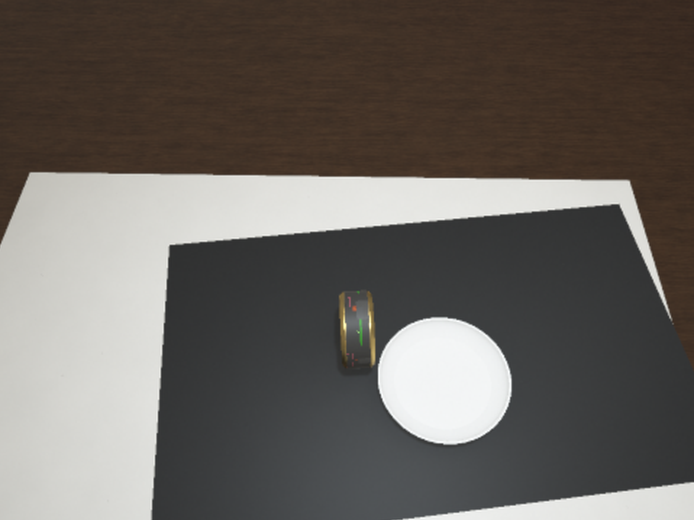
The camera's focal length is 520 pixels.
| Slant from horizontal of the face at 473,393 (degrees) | 0 deg |
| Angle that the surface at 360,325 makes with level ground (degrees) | 20 deg |
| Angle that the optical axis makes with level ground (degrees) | 57 deg |
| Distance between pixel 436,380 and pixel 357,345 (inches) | 4 inches |
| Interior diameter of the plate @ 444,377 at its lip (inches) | 6 inches |
